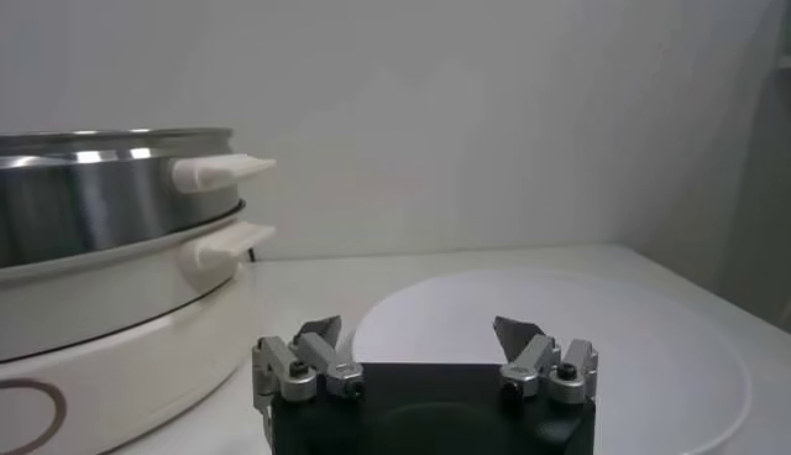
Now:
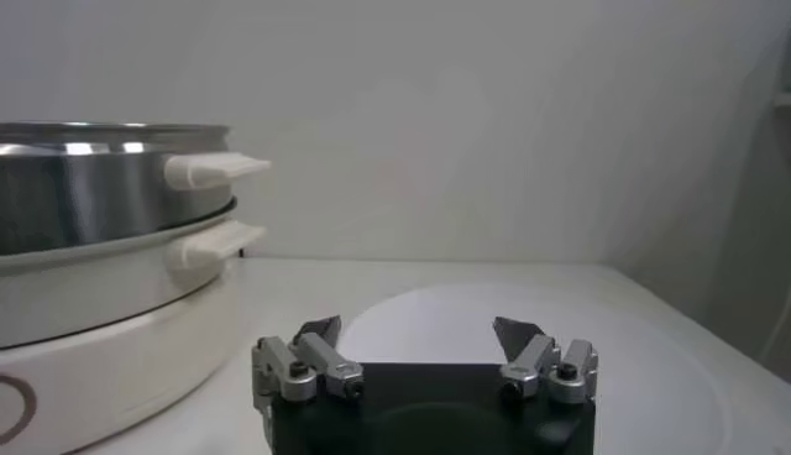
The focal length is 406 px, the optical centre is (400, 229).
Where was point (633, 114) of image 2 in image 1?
[633, 90]
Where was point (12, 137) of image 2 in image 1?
[24, 149]
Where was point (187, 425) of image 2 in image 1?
[211, 423]
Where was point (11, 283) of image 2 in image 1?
[34, 292]
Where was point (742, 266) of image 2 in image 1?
[754, 236]
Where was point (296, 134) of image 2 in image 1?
[297, 134]
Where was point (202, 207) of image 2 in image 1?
[211, 209]
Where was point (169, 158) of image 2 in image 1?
[176, 162]
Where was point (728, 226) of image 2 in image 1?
[738, 197]
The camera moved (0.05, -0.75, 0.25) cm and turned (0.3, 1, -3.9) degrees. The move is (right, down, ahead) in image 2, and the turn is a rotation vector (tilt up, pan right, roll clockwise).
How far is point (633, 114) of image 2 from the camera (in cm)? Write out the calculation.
Same point in image 1: (633, 90)
Lens distortion: small
With the camera's turn undone = (633, 90) rotated by (-0.3, -1, 3.9) degrees = (632, 109)
Parallax in y = 109 - 114 = -5 px, too small to triangulate
Estimated depth ≈ 61.6 cm
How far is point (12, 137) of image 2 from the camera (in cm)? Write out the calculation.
Same point in image 1: (24, 149)
Lens distortion: small
With the camera's turn undone = (24, 149) rotated by (-0.3, -1, 3.9) degrees = (17, 124)
Parallax in y = 124 - 137 = -13 px
Pixels from centre = 124 - 229 = -105 px
Depth = (focal length × move down - pixels from centre × move ahead) / parallax = (406 × (-0.75) - (-105) × 0.25) / (-13) = (-304.5 - (-26.25)) / (-13) = -278.25 / (-13) = 21.4 cm
